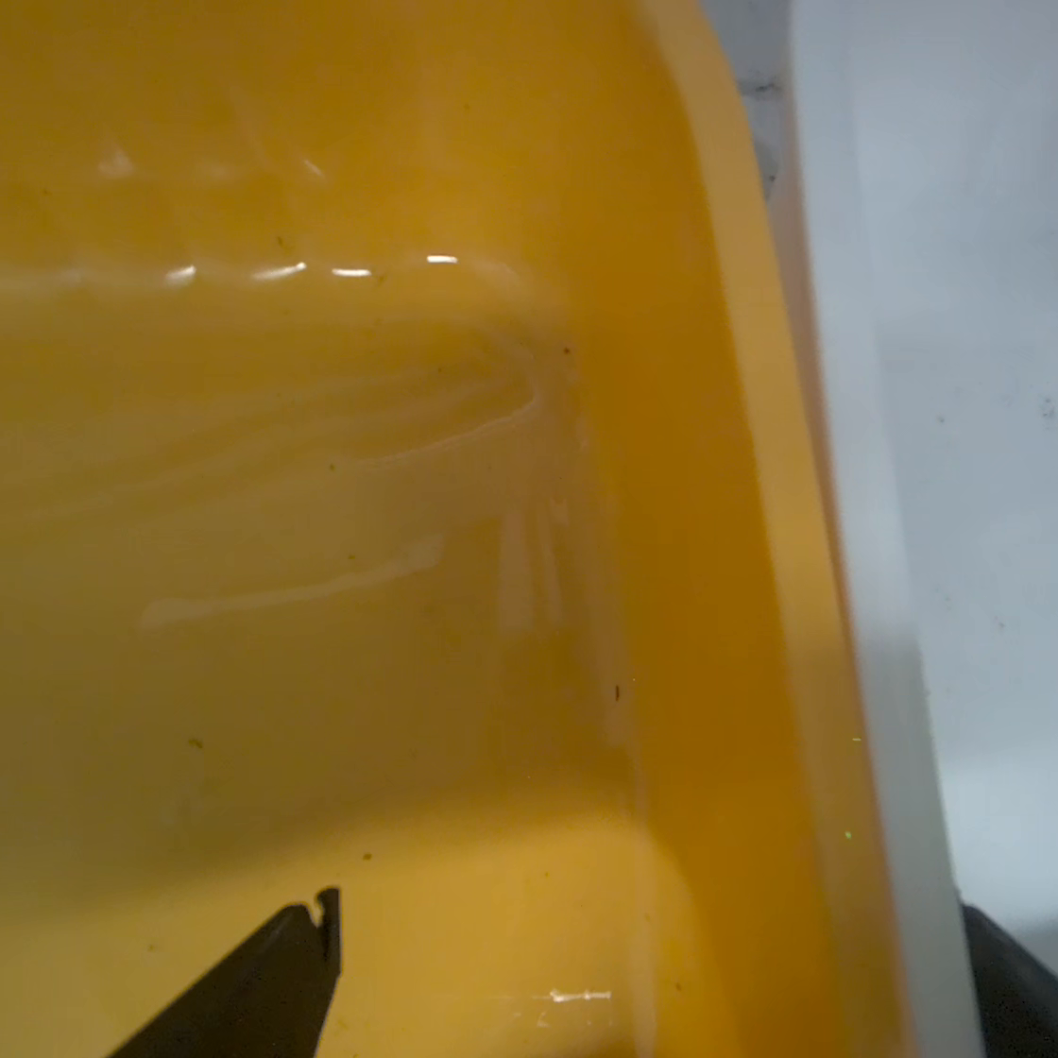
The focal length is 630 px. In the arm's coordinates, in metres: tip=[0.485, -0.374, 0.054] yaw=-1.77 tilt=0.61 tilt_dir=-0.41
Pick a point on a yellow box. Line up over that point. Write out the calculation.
Yellow box: pixel (83, 443)
Where the gripper would land: (591, 857)
Error right in the image ≈ -0.103 m
Error up in the image ≈ 0.079 m
Image right, in the arm's axes = (cos(yaw), sin(yaw)) = (cos(-1.77), sin(-1.77)) = (-0.198, -0.980)
Image up, in the arm's axes = (-sin(yaw), cos(yaw)) = (0.980, -0.198)
Move = error right × image right + error up × image up = -0.103 × (-0.198, -0.980) + 0.079 × (0.980, -0.198) = (0.098, 0.085) m
Target = tip + move = (0.485, -0.374) + (0.098, 0.085) = (0.583, -0.289) m
Distance to move = √(0.098² + 0.085²) = 0.130 m
Lined up before the move (within 0.02 m)? 0.130 ≥ 0.02, so no
